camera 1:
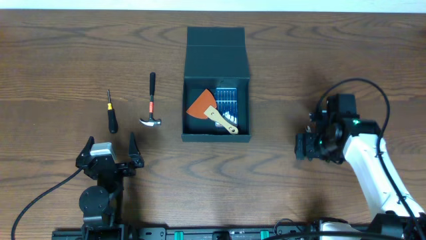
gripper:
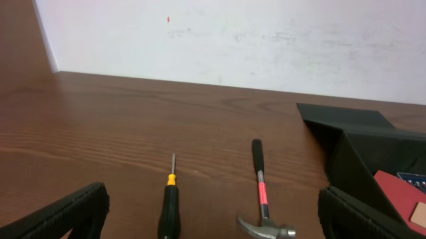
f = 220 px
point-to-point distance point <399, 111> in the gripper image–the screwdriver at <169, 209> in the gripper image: 23.6 inches
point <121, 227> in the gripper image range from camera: 10.0 inches
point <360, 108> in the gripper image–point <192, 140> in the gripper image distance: 17.3 inches
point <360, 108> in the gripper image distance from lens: 21.3 inches
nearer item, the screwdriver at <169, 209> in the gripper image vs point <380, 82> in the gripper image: the screwdriver at <169, 209> in the gripper image
